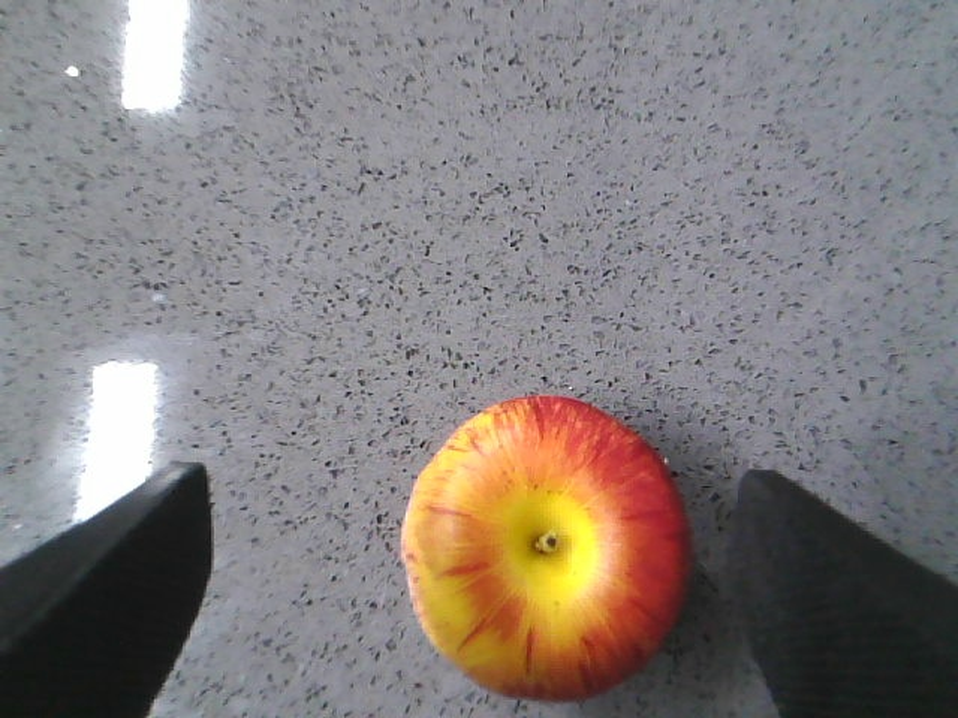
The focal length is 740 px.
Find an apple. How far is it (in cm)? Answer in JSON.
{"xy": [547, 552], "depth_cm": 16.9}
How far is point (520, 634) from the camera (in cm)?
16.2
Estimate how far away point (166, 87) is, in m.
0.286
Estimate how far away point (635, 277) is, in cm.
25.1
